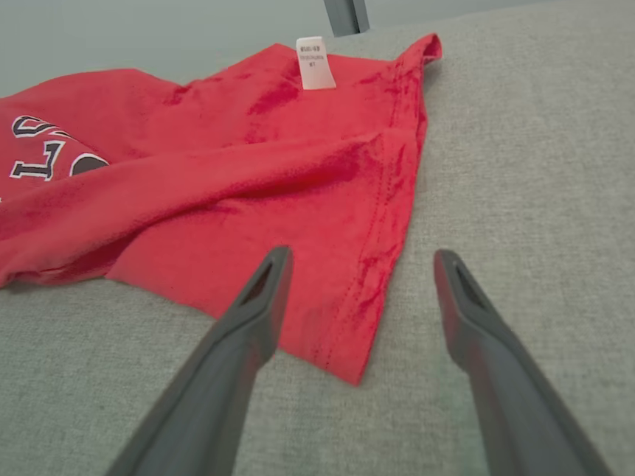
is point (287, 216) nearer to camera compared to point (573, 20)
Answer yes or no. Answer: yes
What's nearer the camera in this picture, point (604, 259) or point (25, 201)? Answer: point (604, 259)
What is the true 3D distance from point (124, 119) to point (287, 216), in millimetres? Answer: 167
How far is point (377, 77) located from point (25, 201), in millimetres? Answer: 217
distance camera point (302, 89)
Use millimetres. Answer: 242
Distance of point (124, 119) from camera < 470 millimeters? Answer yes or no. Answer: yes
